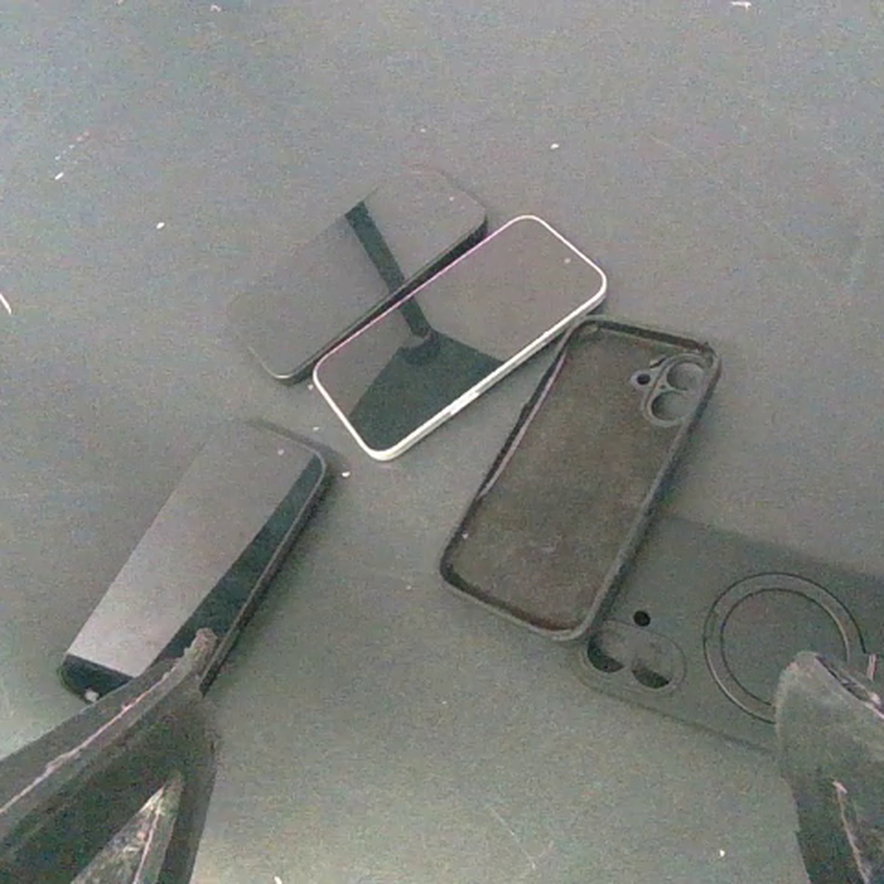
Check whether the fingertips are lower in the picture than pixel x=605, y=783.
no
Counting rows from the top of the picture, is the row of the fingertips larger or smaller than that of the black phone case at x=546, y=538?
larger
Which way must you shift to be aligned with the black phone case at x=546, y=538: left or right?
right
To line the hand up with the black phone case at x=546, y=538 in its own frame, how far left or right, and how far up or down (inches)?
right by 1.0 inches; down by 4.0 inches
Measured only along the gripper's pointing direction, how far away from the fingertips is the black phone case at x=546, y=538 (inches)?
7.6 inches
